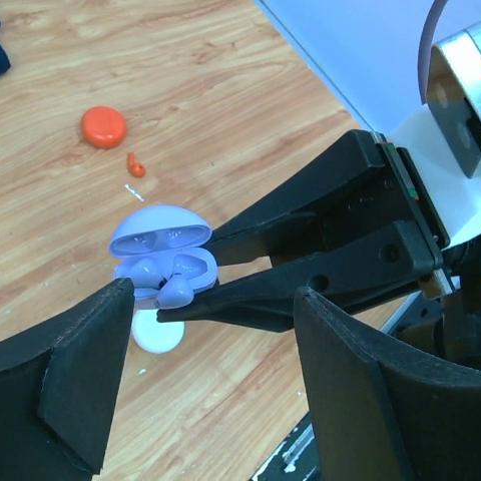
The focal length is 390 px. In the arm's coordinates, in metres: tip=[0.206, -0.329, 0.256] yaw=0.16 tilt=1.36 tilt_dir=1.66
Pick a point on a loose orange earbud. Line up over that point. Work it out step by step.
Loose orange earbud: pixel (135, 165)
Spot straight below the gripper: (179, 323)
Error right in the image ≈ -0.017 m
Error up in the image ≈ 0.219 m
Image right, in the arm's axes = (cos(yaw), sin(yaw)) = (cos(0.16), sin(0.16)) = (0.987, 0.159)
Image up, in the arm's axes = (-sin(yaw), cos(yaw)) = (-0.159, 0.987)
Move = error right × image right + error up × image up = -0.017 × (0.987, 0.159) + 0.219 × (-0.159, 0.987) = (-0.052, 0.213) m
Target = tip + move = (0.206, -0.329) + (-0.052, 0.213) = (0.154, -0.116) m
Length of the move = √((-0.052)² + 0.213²) = 0.219 m
Lined up to begin with (within 0.02 m)? 0.219 ≥ 0.02, so no
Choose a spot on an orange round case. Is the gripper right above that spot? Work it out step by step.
Orange round case: pixel (102, 126)
Spot straight below the gripper: (179, 323)
Error right in the image ≈ -0.060 m
Error up in the image ≈ 0.252 m
Image right, in the arm's axes = (cos(yaw), sin(yaw)) = (cos(0.16), sin(0.16)) = (0.987, 0.159)
Image up, in the arm's axes = (-sin(yaw), cos(yaw)) = (-0.159, 0.987)
Move = error right × image right + error up × image up = -0.060 × (0.987, 0.159) + 0.252 × (-0.159, 0.987) = (-0.099, 0.239) m
Target = tip + move = (0.206, -0.329) + (-0.099, 0.239) = (0.107, -0.090) m
Length of the move = √((-0.099)² + 0.239²) = 0.259 m
Lined up (within 0.02 m)? 0.259 ≥ 0.02, so no
